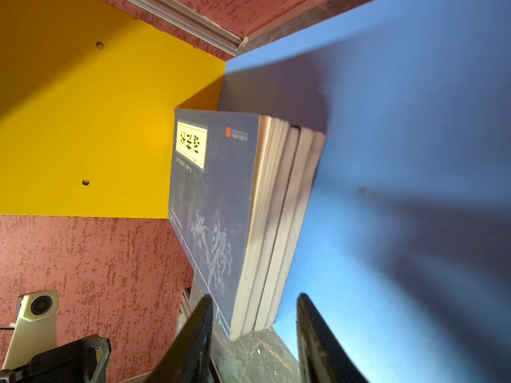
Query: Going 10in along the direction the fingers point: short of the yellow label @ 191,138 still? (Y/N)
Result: N
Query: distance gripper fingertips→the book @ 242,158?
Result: Looks like 2.8in.
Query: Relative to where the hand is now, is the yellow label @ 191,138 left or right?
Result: The yellow label @ 191,138? left.
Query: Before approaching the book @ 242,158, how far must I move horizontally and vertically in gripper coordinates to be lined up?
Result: In the gripper frame, pointing the fingers straight at the book @ 242,158 calls for a shift of 0.1in to the left and 1.8in up.
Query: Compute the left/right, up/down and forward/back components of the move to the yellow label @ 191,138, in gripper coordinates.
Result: Go 2.1in to the left, 1.3in up and 5.5in forward.
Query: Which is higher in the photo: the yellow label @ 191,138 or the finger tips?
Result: In the photo, the yellow label @ 191,138 appears higher than the finger tips.
